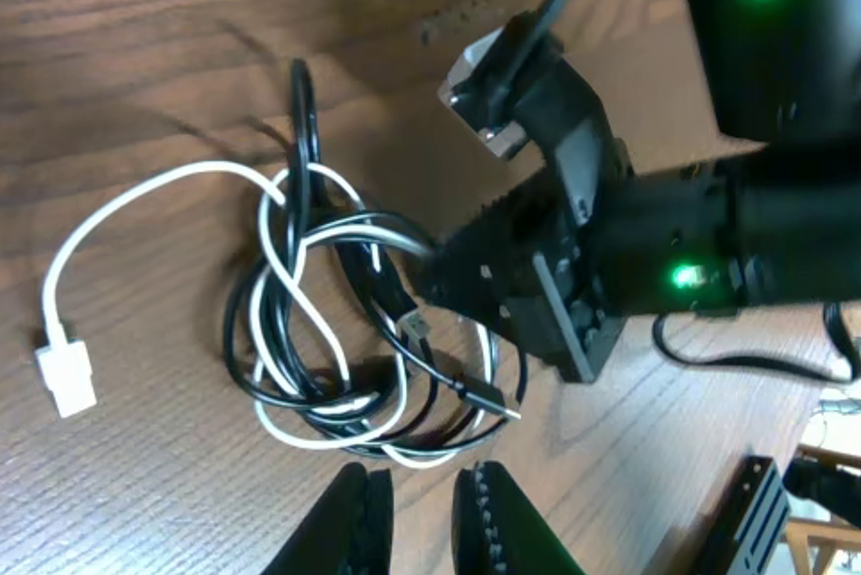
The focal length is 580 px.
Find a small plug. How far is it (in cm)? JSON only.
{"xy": [65, 360], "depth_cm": 20.2}
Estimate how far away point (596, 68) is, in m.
0.438
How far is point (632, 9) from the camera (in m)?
0.479
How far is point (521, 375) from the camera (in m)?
0.348
